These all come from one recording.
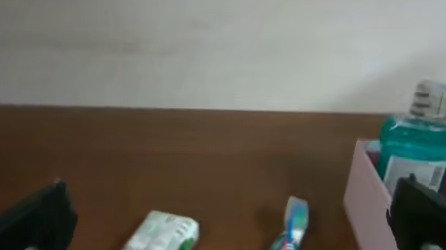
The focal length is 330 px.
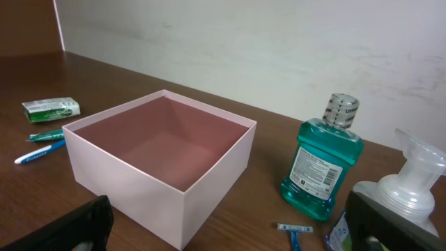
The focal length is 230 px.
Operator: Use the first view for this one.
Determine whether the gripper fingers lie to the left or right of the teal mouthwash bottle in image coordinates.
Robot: left
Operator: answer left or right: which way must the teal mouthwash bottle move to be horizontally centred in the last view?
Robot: left
